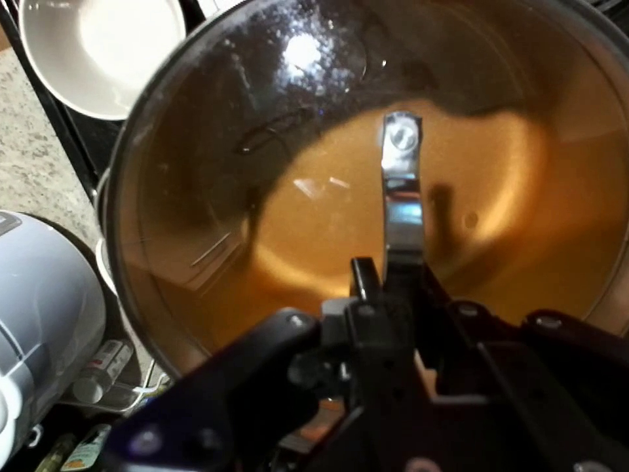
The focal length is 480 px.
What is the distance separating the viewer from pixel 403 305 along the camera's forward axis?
0.428ft

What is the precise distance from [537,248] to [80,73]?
1.561 feet

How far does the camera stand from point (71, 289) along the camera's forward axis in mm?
600

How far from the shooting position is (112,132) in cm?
56.1

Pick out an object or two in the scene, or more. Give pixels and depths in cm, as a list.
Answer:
- metal lid handle (401, 216): 15.1 cm

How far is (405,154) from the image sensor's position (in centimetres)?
16.0

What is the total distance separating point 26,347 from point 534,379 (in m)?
0.53

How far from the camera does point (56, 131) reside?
55.5 cm

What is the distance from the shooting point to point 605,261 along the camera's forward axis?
19.5 cm

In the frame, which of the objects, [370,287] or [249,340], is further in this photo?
[370,287]

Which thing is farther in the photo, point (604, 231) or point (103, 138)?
point (103, 138)

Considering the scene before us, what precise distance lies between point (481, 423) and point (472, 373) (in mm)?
16

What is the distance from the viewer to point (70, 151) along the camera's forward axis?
564 millimetres

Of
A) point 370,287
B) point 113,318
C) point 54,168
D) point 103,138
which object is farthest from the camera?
point 113,318

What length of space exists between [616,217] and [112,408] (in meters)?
0.74

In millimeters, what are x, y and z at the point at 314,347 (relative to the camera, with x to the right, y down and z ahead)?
(0, 28, 119)

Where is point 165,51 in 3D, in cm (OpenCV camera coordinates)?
(-15.9, -19.7, 50.8)

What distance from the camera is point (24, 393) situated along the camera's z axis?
1.545 ft
